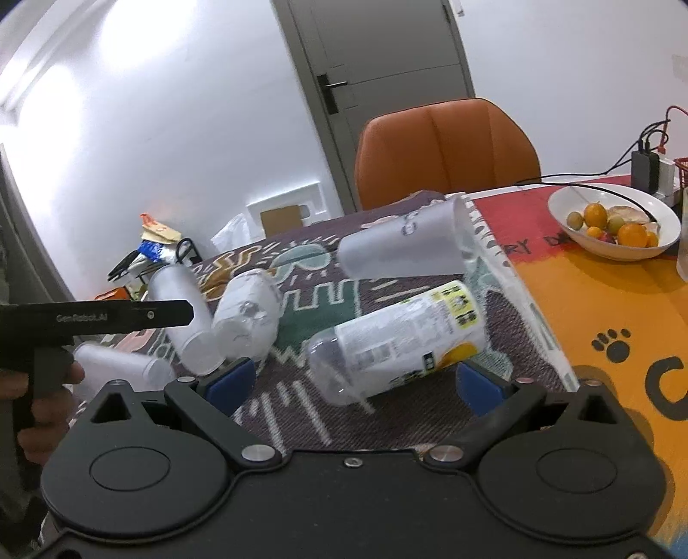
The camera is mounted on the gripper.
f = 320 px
<question>How far back from the lens is the point at (372, 75) (cm)? Round it. Don't use digits.</question>
<answer>One hundred thirty-eight centimetres</answer>
<question>In this picture, how far from the camera is the point at (270, 427) (cm)? Round it. Don't use digits.</question>
<answer>Twenty-four centimetres</answer>
<question>Range to the point at (609, 333) (cm)? Round it. Don't use digits.</question>
<answer>Twenty-two centimetres</answer>
<question>Camera distance of the point at (393, 13) (cm)? Round it. Don't use digits.</question>
<answer>One hundred eighteen centimetres</answer>
<question>Estimate the camera's range to the point at (477, 511). I need it in cm. Round it. Don't use digits.</question>
<answer>Four centimetres</answer>
